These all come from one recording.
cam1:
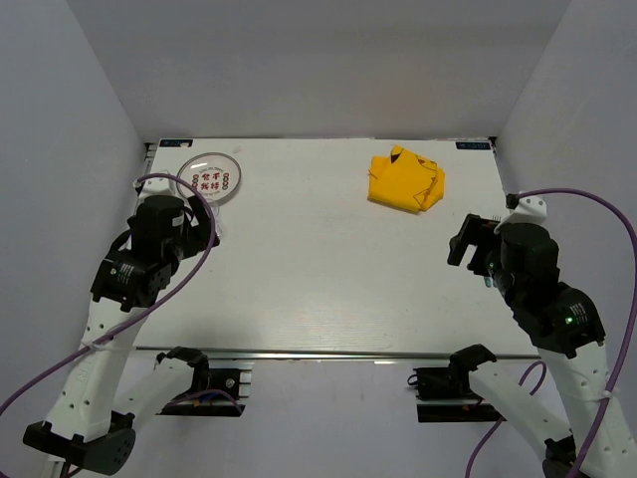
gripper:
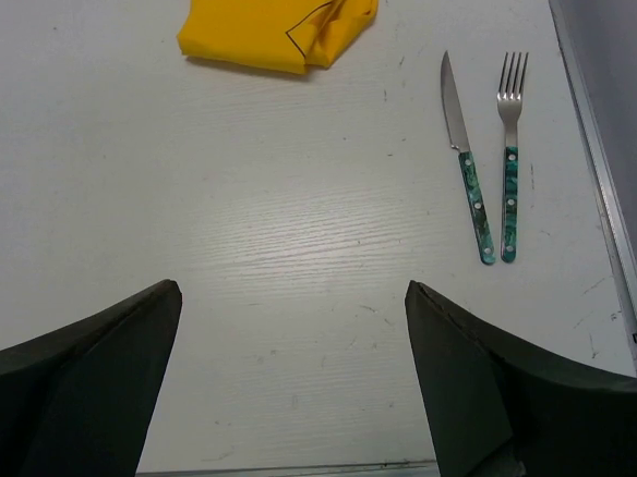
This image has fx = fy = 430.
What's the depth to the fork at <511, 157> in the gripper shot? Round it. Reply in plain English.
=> The depth of the fork at <511, 157> in the gripper shot is 0.43 meters.
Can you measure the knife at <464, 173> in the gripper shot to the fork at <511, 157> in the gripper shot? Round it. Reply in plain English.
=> The fork at <511, 157> in the gripper shot lies at a distance from the knife at <464, 173> in the gripper shot of about 0.05 meters.
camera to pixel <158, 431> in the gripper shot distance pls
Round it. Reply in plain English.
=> The z-distance from the camera to pixel <158, 431> in the gripper shot is 0.42 meters.
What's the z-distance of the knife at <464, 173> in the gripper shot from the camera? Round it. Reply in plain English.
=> From where the picture was taken, the knife at <464, 173> in the gripper shot is about 0.43 meters away.
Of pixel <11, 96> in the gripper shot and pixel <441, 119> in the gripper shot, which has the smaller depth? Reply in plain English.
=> Out of pixel <11, 96> in the gripper shot and pixel <441, 119> in the gripper shot, closest to the camera is pixel <441, 119> in the gripper shot.
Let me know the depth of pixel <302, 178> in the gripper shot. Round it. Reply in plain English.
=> The camera sees pixel <302, 178> in the gripper shot at a depth of 0.46 meters.
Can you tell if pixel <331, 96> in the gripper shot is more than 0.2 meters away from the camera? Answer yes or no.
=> Yes.
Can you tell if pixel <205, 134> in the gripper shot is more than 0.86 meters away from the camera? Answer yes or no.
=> No.
